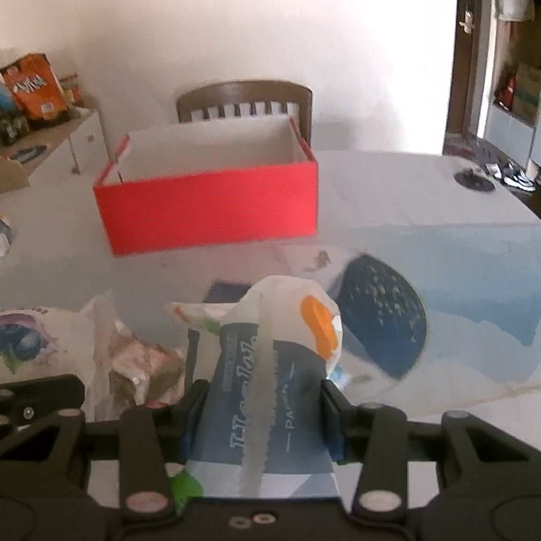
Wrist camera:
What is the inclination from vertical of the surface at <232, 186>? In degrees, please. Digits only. 3
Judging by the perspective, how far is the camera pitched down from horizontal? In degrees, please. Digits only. 39
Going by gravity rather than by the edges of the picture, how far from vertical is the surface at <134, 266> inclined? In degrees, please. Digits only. 90
